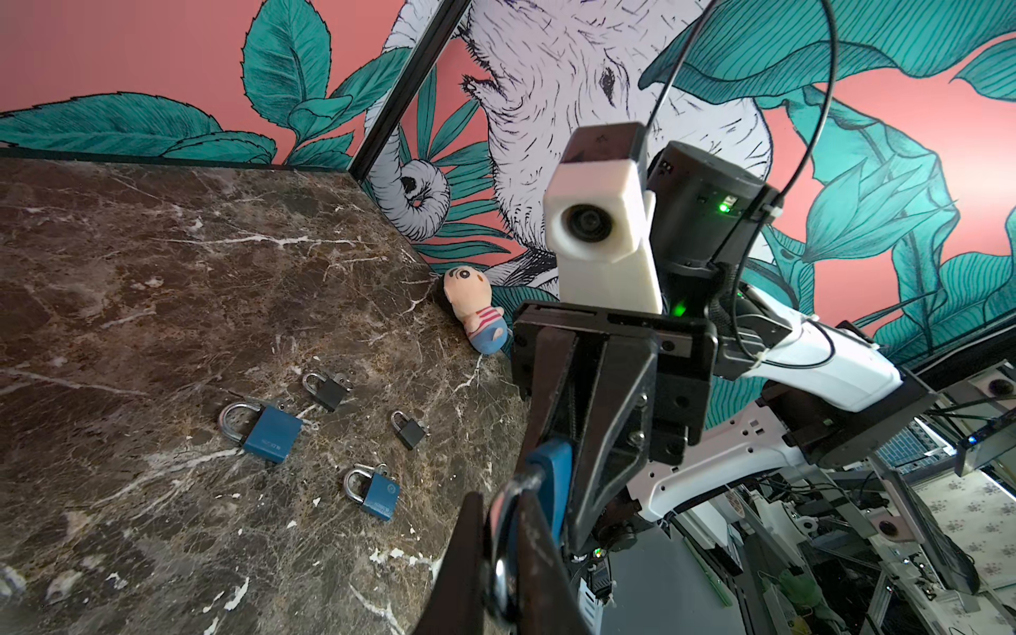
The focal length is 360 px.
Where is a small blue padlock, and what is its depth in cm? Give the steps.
Pixel: (379, 501)
Edges: (348, 472), (397, 499)
Size in pixels = sqrt((397 - 348)**2 + (499 - 472)**2) = 56 px
True size ~ 6.1 cm
Depth = focal length * true size / size in pixels = 360 * 6.1 / 56 = 39.2 cm
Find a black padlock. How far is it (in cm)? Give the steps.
Pixel: (329, 393)
Edges: (308, 372), (342, 400)
Size in pixels = sqrt((342 - 308)**2 + (400 - 372)**2) = 44 px
True size ~ 5.4 cm
Depth = focal length * true size / size in pixels = 360 * 5.4 / 44 = 44.2 cm
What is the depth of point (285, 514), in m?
0.34
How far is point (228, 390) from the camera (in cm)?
36.6
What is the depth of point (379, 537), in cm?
37.9
